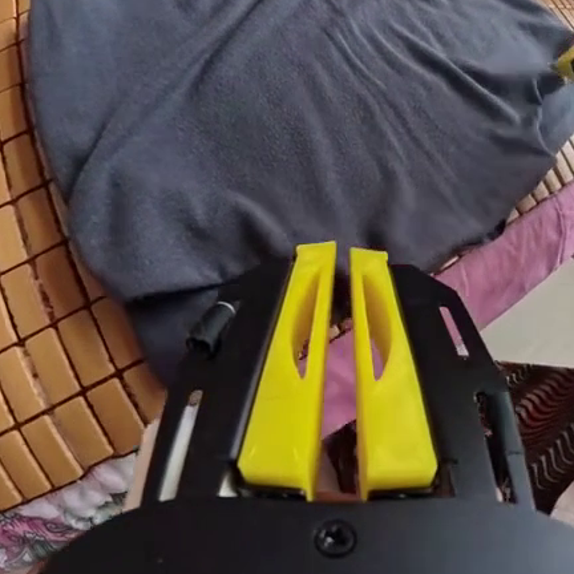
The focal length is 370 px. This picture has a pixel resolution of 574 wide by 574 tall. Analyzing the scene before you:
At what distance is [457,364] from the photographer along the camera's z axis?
0.254ft

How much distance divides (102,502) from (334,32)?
1.078 feet

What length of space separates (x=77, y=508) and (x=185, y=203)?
7.05 inches

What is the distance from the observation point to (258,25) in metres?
0.21

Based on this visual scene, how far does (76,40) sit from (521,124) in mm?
326

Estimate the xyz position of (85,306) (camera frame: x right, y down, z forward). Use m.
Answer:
(-0.105, 0.012, 0.182)

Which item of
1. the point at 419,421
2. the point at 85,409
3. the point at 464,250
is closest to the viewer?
the point at 419,421

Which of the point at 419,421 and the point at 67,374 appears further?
the point at 67,374

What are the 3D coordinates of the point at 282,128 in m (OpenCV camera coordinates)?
(-0.005, -0.093, 0.208)

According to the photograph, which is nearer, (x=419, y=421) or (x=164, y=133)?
(x=419, y=421)

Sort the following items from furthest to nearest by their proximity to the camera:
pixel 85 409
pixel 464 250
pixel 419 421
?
pixel 464 250, pixel 85 409, pixel 419 421

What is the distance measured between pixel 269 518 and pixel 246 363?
36mm

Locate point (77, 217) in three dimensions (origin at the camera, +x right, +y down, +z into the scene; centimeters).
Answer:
(-10.4, -3.1, 16.8)

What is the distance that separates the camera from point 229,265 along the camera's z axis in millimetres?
194

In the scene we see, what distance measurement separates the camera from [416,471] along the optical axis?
61mm

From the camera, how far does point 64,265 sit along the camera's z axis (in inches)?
7.22

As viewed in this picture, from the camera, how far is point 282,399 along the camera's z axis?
0.08m

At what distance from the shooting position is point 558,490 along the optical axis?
0.827 feet

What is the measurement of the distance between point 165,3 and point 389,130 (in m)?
0.18

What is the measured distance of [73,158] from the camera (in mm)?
180

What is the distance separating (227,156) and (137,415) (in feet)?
0.47

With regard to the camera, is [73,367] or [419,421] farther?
[73,367]

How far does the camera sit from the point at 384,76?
0.23 m
